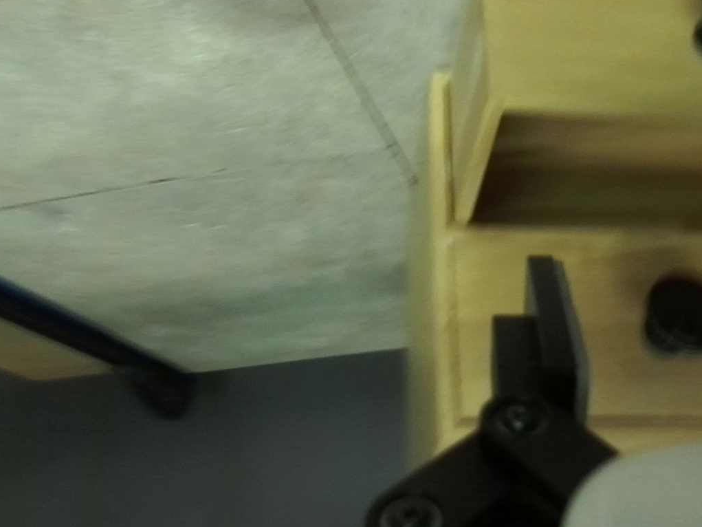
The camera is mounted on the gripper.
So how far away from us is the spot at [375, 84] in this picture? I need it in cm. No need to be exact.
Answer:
33 centimeters
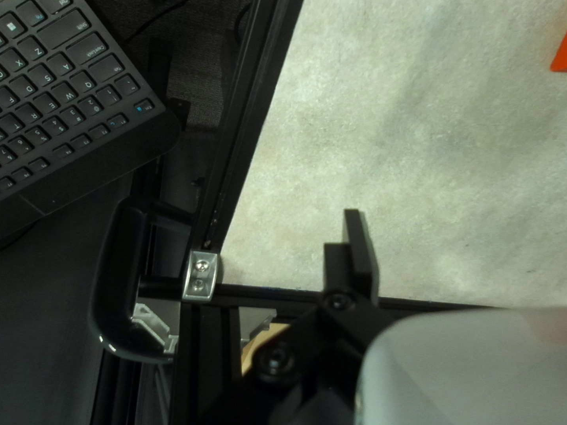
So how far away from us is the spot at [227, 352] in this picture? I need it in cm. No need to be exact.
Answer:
27 centimeters
